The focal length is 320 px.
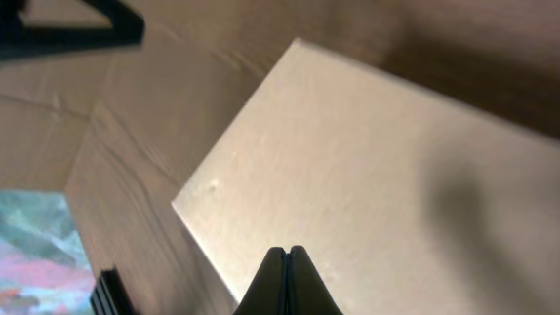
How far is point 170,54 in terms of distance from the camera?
516 millimetres

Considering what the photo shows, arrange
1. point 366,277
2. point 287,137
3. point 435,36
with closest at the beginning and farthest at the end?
point 366,277, point 287,137, point 435,36

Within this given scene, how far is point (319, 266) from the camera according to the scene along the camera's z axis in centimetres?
15.3

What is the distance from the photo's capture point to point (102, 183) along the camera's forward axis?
2.012 ft

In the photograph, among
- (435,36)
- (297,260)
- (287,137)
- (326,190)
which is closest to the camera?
(297,260)

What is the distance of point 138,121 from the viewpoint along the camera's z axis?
55.6 centimetres

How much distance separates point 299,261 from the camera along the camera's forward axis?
0.082m

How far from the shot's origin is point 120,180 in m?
0.563

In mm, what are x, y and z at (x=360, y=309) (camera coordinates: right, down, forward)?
(35, 66, 136)

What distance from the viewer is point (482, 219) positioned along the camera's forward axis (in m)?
0.115

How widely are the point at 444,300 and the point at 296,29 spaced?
29.8 cm

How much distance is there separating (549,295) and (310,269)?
0.087 metres

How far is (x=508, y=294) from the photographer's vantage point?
0.343ft

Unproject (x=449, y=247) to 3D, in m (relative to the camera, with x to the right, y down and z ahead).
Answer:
(0.065, 0.034, 0.119)

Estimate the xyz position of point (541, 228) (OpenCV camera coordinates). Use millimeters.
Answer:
(91, 25, 107)

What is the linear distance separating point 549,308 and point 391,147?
3.07 inches

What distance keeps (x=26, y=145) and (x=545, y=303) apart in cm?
87.1

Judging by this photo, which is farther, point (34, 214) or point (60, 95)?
point (34, 214)

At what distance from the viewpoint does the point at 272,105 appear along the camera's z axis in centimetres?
19.5

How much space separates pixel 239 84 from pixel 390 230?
0.297 metres

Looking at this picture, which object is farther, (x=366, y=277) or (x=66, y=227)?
(x=66, y=227)

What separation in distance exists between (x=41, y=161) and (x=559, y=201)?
88.3cm

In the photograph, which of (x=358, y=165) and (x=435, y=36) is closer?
(x=358, y=165)
